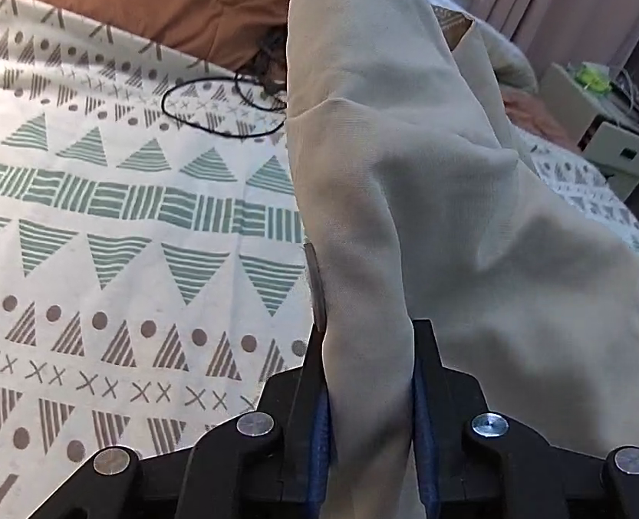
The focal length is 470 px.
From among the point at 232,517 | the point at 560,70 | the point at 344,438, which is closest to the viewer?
the point at 232,517

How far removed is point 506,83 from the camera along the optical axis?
108.9 centimetres

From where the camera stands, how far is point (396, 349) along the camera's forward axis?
0.094 meters

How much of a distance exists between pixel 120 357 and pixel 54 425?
0.267 feet

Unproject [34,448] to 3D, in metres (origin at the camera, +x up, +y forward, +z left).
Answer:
(-0.141, 0.278, 0.208)

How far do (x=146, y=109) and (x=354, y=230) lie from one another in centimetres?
60.4

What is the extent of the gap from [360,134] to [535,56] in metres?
1.778

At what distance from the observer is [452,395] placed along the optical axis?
8.6cm

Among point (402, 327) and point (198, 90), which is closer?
point (402, 327)

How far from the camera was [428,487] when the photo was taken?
7.0cm

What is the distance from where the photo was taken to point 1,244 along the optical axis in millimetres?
385

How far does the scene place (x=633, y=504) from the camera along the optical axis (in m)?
0.053

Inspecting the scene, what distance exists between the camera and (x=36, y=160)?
0.472m

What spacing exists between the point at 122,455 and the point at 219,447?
0.017 metres

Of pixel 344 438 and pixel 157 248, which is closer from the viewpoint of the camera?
pixel 344 438

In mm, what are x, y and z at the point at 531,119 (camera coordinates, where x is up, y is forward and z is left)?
(303, 933, -466)

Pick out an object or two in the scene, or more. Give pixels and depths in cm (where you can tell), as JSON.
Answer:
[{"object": "patterned bed cover", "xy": [19, 215], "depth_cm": 41.3}, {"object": "large beige garment", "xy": [441, 178]}]

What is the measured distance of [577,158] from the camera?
0.853 metres
